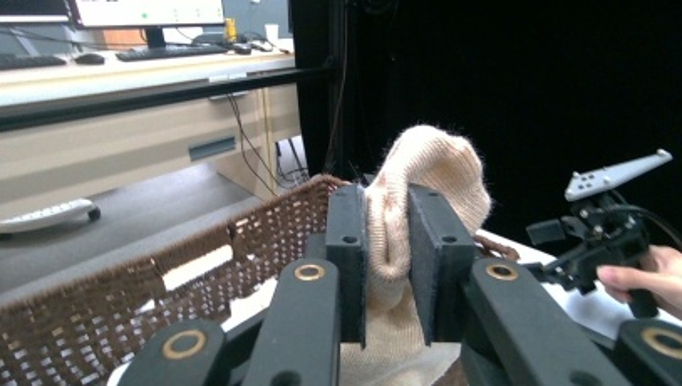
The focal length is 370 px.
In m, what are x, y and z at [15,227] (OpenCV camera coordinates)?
(-1.405, 0.148, 1.580)

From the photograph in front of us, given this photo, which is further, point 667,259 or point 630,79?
point 630,79

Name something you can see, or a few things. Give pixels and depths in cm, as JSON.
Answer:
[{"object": "keyboard", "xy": [42, 62], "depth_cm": 125.7}, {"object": "beige sock", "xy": [441, 161], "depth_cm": 11.7}]

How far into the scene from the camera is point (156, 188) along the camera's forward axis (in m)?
2.05

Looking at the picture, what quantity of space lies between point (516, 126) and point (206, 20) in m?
1.49

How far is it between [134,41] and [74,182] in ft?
2.57

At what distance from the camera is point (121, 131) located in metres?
1.34

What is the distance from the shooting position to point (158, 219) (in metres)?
1.78

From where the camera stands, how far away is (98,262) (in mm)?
1480

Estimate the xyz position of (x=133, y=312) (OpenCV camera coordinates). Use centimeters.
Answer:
(-20.1, 11.6, 35.2)

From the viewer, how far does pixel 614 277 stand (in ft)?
1.13

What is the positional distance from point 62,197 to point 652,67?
186.5cm

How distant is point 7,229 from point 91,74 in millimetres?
923

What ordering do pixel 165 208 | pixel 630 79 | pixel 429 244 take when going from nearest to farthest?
pixel 429 244 < pixel 630 79 < pixel 165 208

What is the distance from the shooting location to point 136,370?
0.05 m

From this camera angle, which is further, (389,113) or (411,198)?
(389,113)

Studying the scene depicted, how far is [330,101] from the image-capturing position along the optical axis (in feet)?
5.26

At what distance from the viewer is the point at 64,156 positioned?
1255 mm
